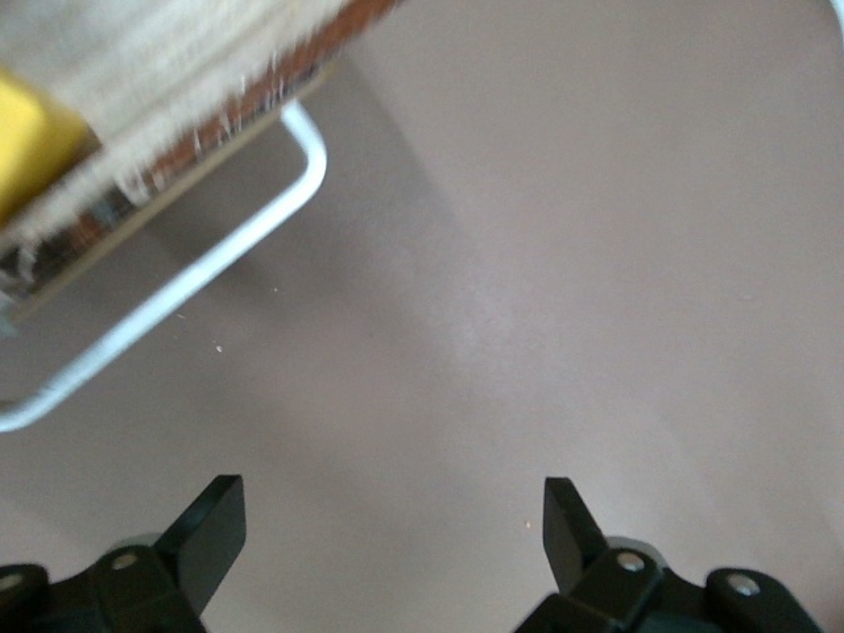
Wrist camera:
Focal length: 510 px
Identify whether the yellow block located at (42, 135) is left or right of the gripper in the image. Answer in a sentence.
With respect to the fingers, the yellow block located at (42, 135) is located on the left.
